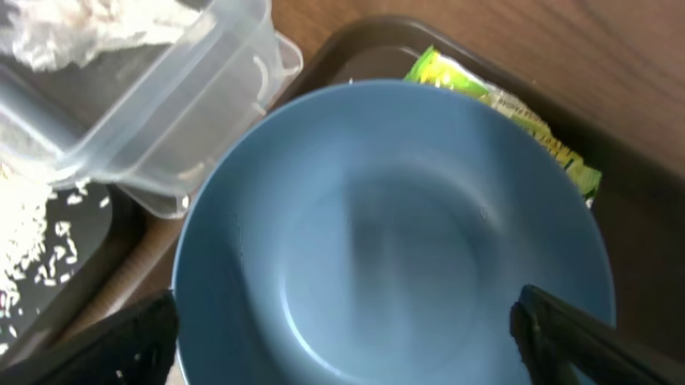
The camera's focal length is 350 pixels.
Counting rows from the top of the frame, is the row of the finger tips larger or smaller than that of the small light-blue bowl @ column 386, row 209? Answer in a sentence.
The row number is larger for the finger tips.

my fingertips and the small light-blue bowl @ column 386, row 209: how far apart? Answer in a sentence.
The straight-line distance between the gripper tips and the small light-blue bowl @ column 386, row 209 is 12.7 cm.

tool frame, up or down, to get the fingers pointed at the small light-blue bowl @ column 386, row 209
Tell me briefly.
Go down.

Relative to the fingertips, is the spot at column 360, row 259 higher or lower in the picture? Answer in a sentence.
The spot at column 360, row 259 is higher in the picture.

